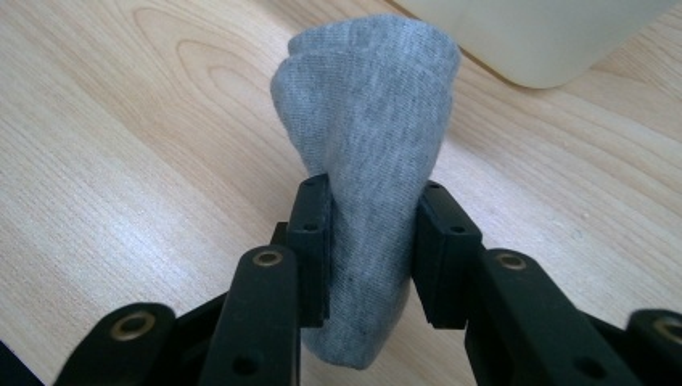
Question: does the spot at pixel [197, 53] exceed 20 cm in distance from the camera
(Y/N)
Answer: N

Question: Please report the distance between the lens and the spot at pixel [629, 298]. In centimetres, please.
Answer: Close to 14.5 cm.

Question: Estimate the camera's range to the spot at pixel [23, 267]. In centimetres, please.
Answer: Close to 14.2 cm.

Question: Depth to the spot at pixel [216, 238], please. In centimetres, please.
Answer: The spot at pixel [216, 238] sits about 14.6 cm away.

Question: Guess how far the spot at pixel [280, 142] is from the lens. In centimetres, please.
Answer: I'd estimate 15.7 cm.

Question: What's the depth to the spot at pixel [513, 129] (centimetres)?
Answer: Roughly 16.1 cm.

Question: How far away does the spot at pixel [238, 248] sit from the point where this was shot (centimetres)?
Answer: About 14.6 cm from the camera.

